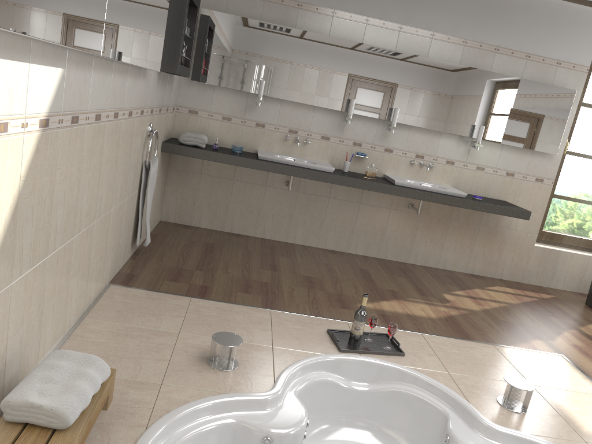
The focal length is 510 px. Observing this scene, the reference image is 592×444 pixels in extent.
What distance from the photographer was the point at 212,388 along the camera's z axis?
2.25m

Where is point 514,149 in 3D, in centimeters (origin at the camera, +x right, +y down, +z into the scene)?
(207, -69, 485)

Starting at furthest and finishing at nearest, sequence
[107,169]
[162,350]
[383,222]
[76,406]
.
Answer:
[383,222]
[107,169]
[162,350]
[76,406]

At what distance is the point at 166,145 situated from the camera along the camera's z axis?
163 inches

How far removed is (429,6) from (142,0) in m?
2.93

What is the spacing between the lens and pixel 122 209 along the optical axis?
3.15m

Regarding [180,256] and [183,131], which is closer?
[180,256]

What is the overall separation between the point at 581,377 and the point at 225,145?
10.7 ft

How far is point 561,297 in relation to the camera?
492 centimetres

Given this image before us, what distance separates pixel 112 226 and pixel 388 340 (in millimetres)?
1776

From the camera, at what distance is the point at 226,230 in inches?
190

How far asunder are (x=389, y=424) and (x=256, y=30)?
3.27 m

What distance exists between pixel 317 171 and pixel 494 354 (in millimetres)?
1945

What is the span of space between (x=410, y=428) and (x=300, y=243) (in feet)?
8.03

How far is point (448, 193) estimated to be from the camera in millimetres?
4494

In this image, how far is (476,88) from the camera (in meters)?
4.61

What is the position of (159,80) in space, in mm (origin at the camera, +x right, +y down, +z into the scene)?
(-957, -994, 3604)

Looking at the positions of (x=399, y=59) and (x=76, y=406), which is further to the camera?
(x=399, y=59)

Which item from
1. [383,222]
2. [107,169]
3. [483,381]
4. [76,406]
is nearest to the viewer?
[76,406]

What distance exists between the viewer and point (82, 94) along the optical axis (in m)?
2.09

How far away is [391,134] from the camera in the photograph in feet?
15.5

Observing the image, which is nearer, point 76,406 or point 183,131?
point 76,406

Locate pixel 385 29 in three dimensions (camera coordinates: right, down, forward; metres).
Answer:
(0.79, -1.70, 4.52)
